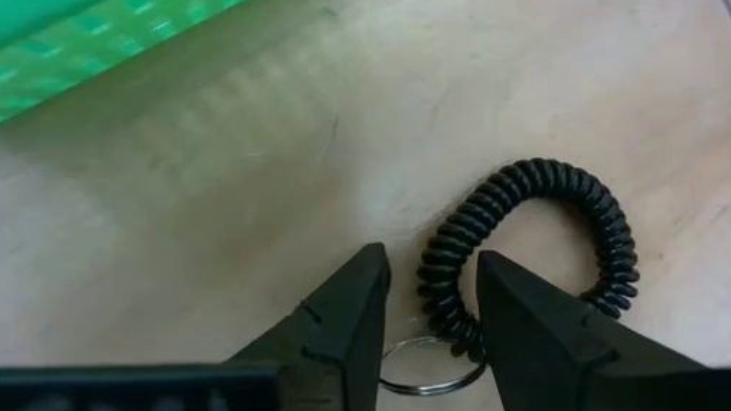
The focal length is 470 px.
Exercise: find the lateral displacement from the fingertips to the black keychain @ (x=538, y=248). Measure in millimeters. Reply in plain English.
The left/right gap between the gripper fingers and the black keychain @ (x=538, y=248) measures 25 millimeters right.

